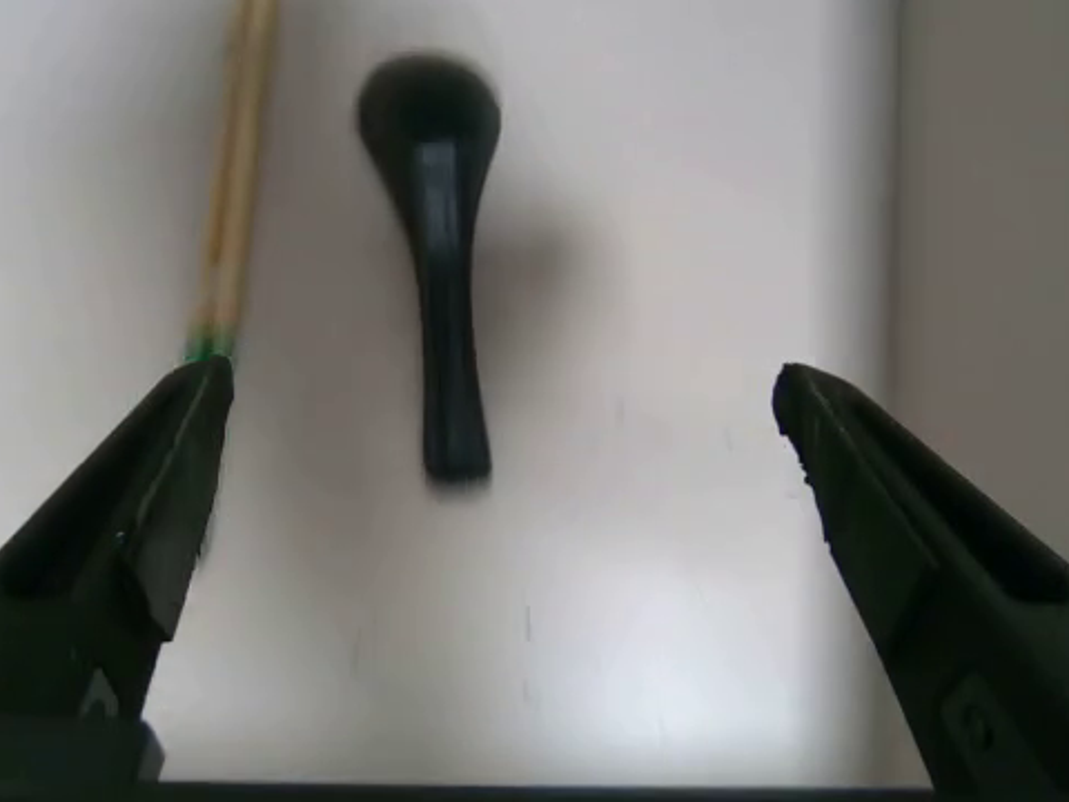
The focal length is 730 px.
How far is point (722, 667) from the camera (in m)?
0.238
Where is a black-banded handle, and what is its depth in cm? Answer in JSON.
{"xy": [426, 101], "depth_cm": 23.8}
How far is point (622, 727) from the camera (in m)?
0.235
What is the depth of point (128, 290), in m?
0.240
